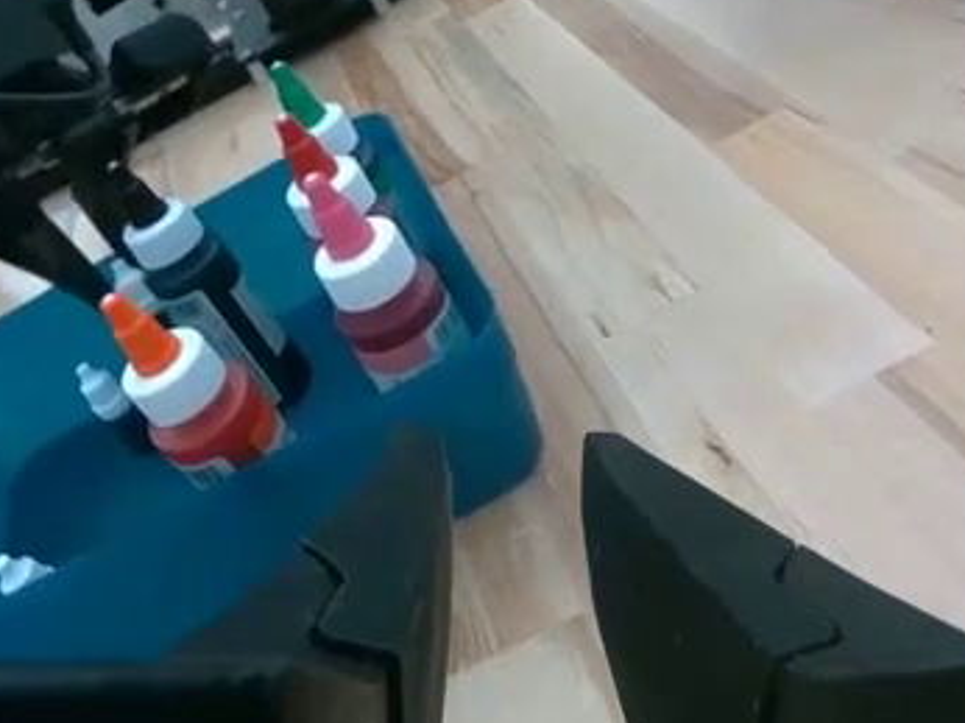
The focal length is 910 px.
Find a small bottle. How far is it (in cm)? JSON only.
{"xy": [400, 319], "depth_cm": 25.7}
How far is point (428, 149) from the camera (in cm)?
50.1
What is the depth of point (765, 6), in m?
0.457
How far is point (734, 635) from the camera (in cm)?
6.5
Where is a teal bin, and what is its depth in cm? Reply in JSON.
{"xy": [1, 475], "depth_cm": 41.7}
